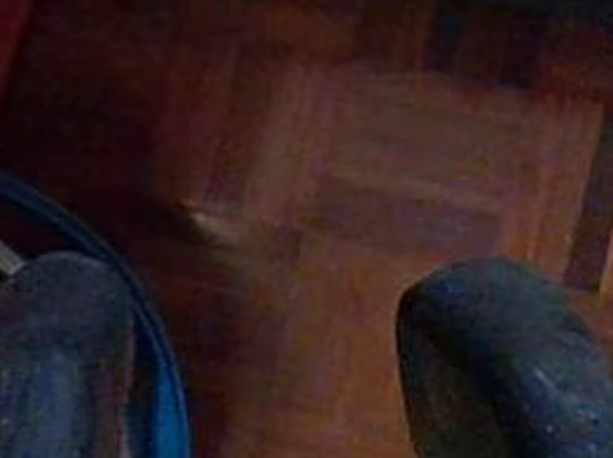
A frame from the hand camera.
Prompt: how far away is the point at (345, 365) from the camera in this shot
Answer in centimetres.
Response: 68.5 cm

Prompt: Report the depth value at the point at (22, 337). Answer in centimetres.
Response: 7.7 cm

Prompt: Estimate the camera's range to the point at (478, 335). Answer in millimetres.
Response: 84 mm

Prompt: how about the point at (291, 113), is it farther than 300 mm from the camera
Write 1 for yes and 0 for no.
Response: 1

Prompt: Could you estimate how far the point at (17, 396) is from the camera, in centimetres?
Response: 6.7 cm

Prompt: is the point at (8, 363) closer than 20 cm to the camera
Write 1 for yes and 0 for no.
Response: 1

